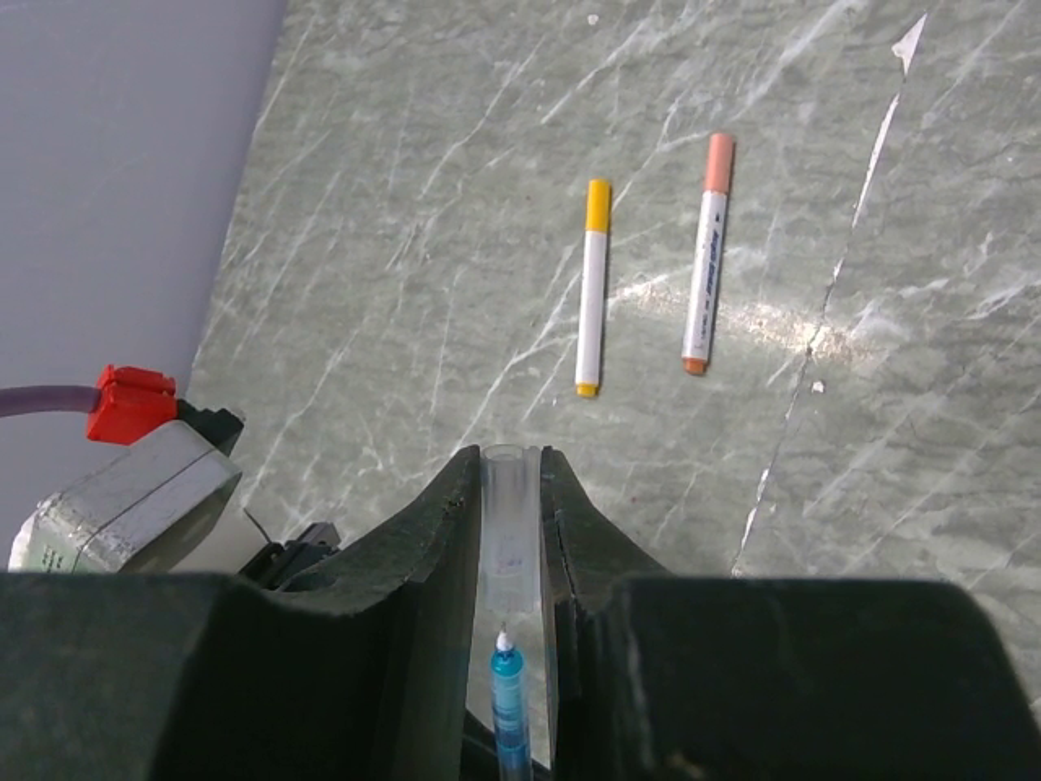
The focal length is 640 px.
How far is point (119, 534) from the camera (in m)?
0.14
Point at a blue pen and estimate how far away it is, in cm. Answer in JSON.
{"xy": [508, 659], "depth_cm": 16.4}
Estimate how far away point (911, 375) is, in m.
0.28
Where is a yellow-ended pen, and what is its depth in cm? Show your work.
Position in the image: (597, 207)
Edges: (586, 396), (599, 180)
Size in the image = sqrt((599 - 586)**2 + (396 - 180)**2) = 216 px
Real size ~ 12.2 cm
Depth = focal length * real size / size in the image = 640 * 12.2 / 216 = 36.1 cm
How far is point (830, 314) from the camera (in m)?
0.30
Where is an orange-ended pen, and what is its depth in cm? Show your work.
Position in the image: (721, 145)
Edges: (693, 373), (723, 134)
Size in the image = sqrt((723 - 693)**2 + (373 - 134)**2) = 241 px
Real size ~ 12.3 cm
Depth = focal length * real size / size in the image = 640 * 12.3 / 241 = 32.7 cm
